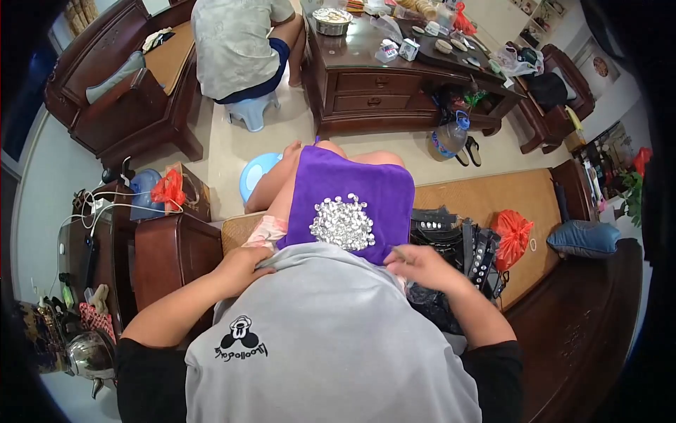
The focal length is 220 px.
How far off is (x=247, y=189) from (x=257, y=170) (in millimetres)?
90

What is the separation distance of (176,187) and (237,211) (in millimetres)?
416

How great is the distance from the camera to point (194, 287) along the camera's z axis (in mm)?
264

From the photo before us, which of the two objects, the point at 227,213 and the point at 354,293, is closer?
the point at 354,293

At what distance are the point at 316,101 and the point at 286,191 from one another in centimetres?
75.6

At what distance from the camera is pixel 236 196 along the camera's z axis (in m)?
1.087

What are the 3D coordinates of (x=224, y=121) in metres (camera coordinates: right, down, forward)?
(-0.675, -0.576, 1.193)

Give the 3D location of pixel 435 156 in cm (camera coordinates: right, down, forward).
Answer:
(66.2, -34.1, 119.5)

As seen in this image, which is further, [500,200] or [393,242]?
[500,200]

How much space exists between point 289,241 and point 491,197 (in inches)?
31.50

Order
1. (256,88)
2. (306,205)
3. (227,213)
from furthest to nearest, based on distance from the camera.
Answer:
(227,213), (256,88), (306,205)

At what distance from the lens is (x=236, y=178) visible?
3.627ft

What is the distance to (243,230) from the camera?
609 mm

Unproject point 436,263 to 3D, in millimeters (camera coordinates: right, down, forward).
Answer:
(182, 88, 326)

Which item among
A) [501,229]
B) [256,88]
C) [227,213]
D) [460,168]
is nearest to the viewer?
[501,229]

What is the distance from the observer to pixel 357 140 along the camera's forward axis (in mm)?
1235

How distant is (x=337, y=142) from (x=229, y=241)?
861mm

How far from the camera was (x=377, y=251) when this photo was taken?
44.0 centimetres

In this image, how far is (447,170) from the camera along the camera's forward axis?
1.164 metres

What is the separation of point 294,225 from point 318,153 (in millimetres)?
160

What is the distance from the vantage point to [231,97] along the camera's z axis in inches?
34.23

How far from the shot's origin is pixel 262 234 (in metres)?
0.431
